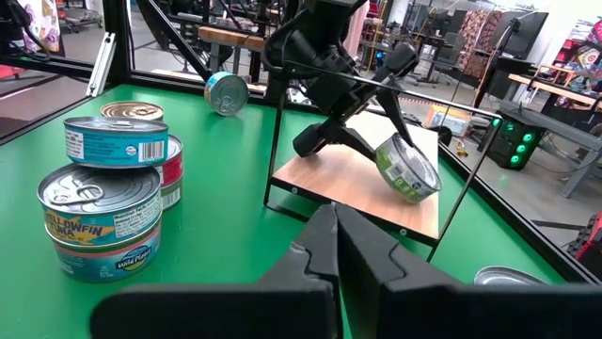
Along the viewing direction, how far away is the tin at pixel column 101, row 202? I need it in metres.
0.225 m
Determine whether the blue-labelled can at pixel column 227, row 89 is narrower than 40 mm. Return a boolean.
false
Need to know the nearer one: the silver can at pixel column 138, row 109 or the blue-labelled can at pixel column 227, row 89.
the silver can
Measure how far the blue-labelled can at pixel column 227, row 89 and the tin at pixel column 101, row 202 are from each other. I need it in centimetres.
43.4 cm
